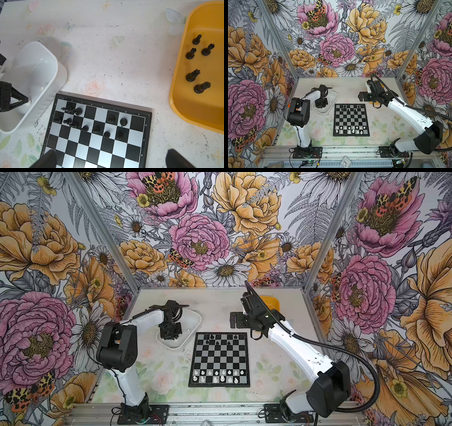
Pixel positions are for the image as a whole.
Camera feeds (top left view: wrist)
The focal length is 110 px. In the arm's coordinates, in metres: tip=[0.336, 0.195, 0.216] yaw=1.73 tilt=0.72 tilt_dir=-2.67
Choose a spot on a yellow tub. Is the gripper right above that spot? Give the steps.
Yellow tub: pixel (180, 89)
Going straight down, the gripper lands at: (130, 129)
Offset right in the picture: about 0.124 m
Offset up in the picture: about 0.091 m
Picture right, in the arm's axes = (cos(yaw), sin(yaw)) = (cos(1.73), sin(1.73)) = (-0.159, 0.987)
Picture up, in the arm's axes = (-sin(yaw), cos(yaw)) = (-0.987, -0.159)
Move = offset right * picture right + offset up * picture up = 0.124 * (-0.159, 0.987) + 0.091 * (-0.987, -0.159) = (-0.110, 0.108) m
Goal = tip + move = (0.336, 0.195) + (-0.110, 0.108) = (0.226, 0.303) m
Length of the move = sqrt((-0.110)^2 + 0.108^2) = 0.154 m
Lined up (within 0.02 m)? 0.154 >= 0.02, so no
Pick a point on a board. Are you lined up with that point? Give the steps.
Board: pixel (92, 152)
Going straight down, the gripper lands at: (130, 129)
Offset right in the picture: about -0.096 m
Offset up in the picture: about -0.051 m
Picture right, in the arm's axes = (cos(yaw), sin(yaw)) = (cos(1.73), sin(1.73)) = (-0.159, 0.987)
Picture up, in the arm's axes = (-sin(yaw), cos(yaw)) = (-0.987, -0.159)
Move = offset right * picture right + offset up * picture up = -0.096 * (-0.159, 0.987) + (-0.051) * (-0.987, -0.159) = (0.066, -0.087) m
Goal = tip + move = (0.336, 0.195) + (0.066, -0.087) = (0.402, 0.108) m
Length of the move = sqrt(0.066^2 + (-0.087)^2) = 0.109 m
Lined up (within 0.02 m)? 0.109 >= 0.02, so no
